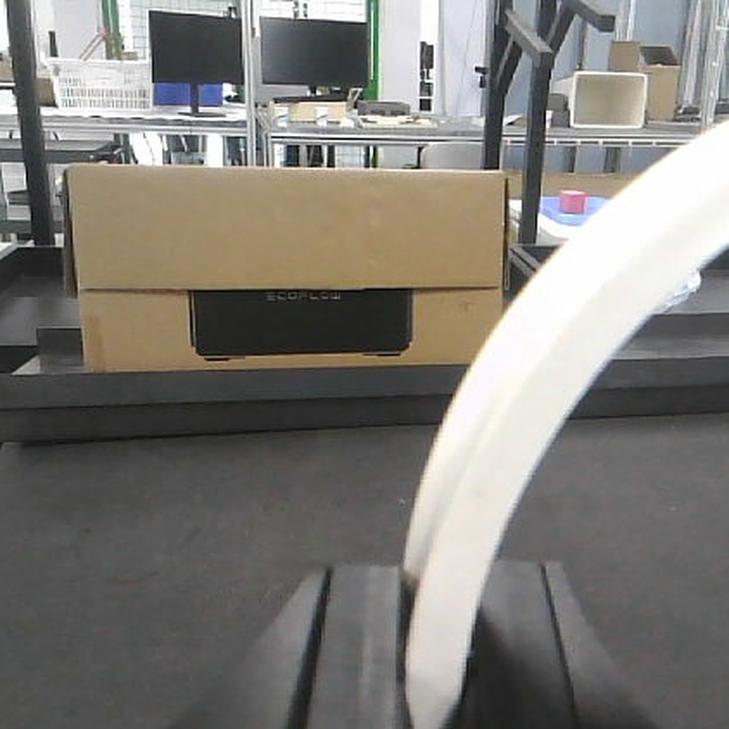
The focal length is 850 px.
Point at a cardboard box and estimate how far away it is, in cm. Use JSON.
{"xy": [348, 266], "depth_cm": 90.6}
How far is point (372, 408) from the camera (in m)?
0.94
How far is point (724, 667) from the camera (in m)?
0.61
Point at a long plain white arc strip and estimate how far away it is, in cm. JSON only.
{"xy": [598, 289], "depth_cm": 8.7}
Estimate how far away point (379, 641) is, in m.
0.09
